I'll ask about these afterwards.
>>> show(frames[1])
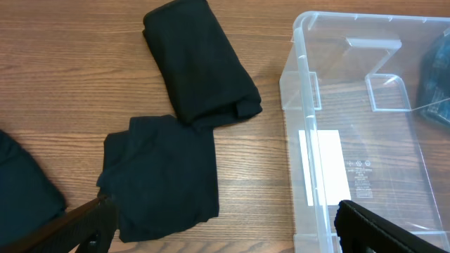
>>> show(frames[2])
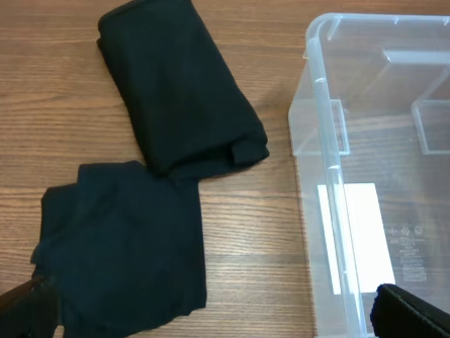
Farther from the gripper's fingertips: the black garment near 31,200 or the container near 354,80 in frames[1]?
The container.
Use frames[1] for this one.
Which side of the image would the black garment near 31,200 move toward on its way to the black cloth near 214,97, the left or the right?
Right.
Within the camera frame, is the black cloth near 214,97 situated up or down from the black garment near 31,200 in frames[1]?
Up.
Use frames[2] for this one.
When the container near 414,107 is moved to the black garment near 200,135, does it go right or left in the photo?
Left.
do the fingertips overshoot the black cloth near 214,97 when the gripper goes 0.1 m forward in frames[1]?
No.
